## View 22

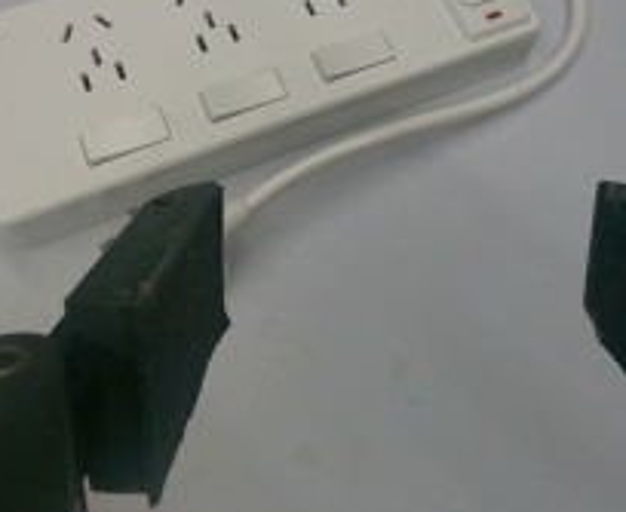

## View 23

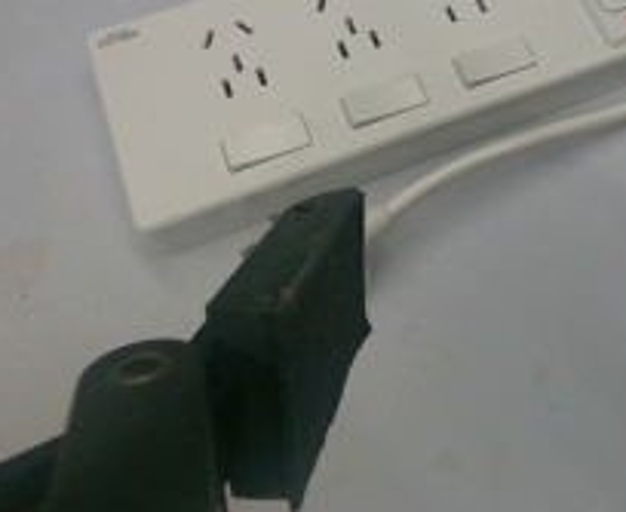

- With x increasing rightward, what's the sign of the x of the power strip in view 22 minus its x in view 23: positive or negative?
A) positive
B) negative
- B
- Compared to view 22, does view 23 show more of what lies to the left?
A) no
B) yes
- B
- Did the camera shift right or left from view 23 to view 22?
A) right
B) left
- A
